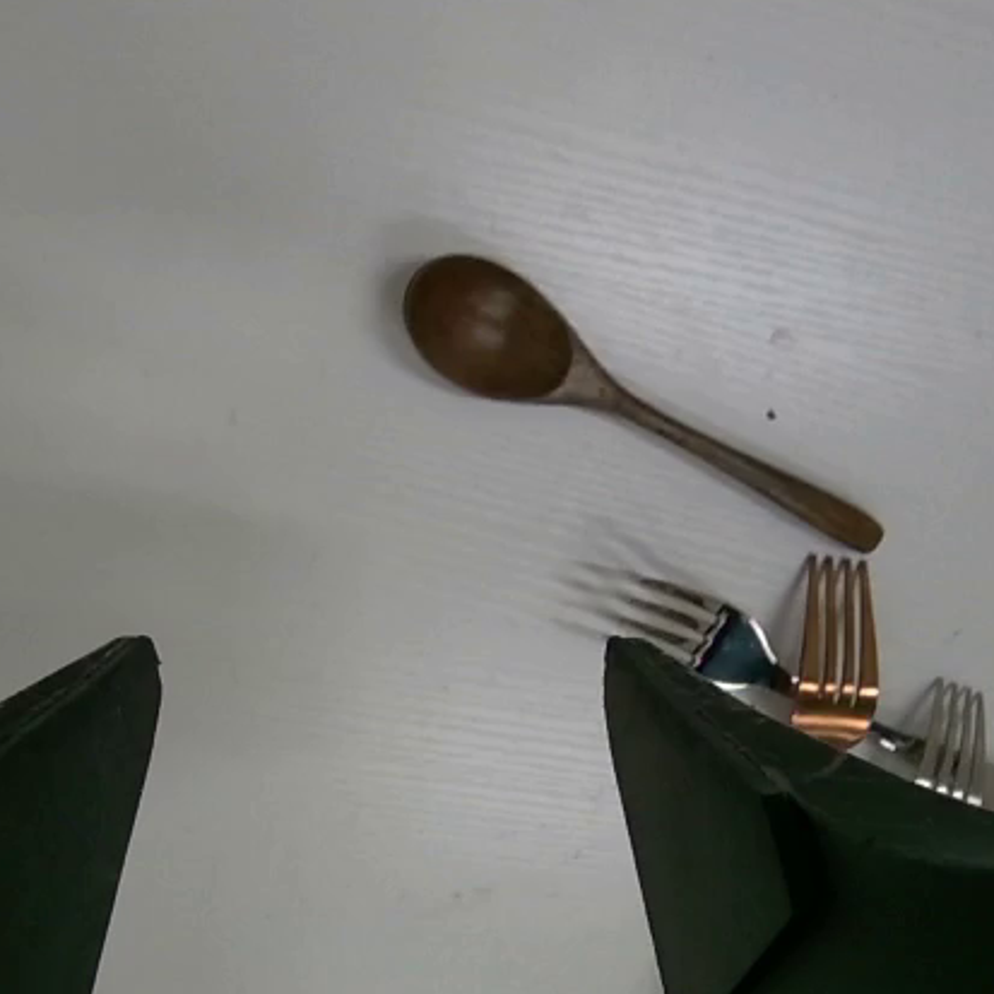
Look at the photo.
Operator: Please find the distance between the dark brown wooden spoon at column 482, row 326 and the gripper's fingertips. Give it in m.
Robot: 0.113 m.
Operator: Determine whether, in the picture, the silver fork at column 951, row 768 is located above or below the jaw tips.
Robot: Below.
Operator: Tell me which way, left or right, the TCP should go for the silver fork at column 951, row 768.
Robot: Right.
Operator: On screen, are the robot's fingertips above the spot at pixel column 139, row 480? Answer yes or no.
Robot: No.
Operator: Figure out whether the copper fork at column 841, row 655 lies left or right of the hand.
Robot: Right.
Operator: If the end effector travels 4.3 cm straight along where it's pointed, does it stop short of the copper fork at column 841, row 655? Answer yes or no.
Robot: Yes.
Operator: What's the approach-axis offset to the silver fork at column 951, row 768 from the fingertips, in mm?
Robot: 56 mm.
